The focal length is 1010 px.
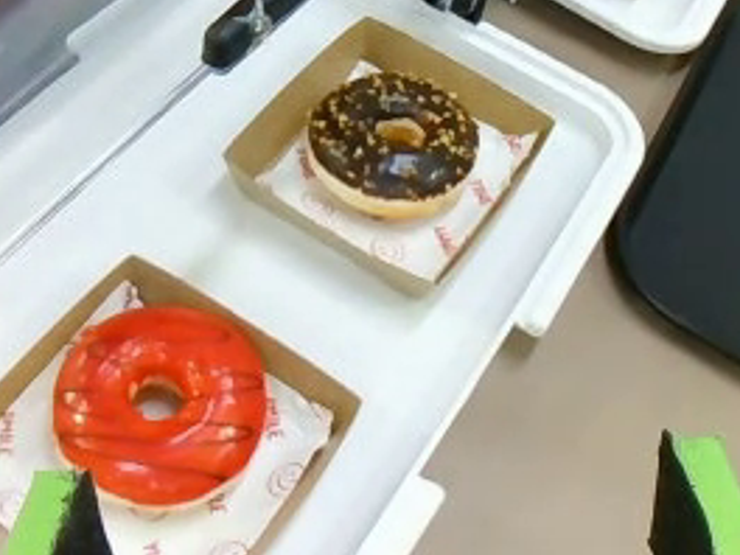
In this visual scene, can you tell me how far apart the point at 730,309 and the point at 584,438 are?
0.12m

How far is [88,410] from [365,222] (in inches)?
7.30

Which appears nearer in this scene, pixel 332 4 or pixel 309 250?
pixel 309 250

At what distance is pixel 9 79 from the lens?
37.1 centimetres

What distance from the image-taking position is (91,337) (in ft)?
1.43

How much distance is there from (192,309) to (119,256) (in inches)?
2.60

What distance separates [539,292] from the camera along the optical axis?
50.3cm

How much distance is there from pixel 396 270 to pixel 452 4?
190mm

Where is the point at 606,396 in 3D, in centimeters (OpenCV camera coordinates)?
(12.1, 6.2, 50.6)

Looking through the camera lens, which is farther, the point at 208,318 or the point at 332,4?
the point at 332,4

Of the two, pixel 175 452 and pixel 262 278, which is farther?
pixel 262 278

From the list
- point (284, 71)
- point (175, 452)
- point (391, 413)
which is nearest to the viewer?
point (175, 452)

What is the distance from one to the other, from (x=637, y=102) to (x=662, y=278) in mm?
140

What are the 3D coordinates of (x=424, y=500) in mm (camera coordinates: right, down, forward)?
(24, 97, 434)

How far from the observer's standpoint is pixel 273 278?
1.657 feet

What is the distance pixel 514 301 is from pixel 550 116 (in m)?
0.14

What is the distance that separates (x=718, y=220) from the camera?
1.899 ft

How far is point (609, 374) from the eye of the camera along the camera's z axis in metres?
0.51

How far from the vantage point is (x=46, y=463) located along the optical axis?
42.5 centimetres

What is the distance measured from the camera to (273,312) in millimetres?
495

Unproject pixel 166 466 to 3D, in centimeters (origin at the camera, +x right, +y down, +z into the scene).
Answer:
(-8.4, 7.9, 41.0)

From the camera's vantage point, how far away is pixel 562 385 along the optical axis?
0.51 meters

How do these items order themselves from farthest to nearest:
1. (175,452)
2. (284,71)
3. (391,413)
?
(284,71), (391,413), (175,452)
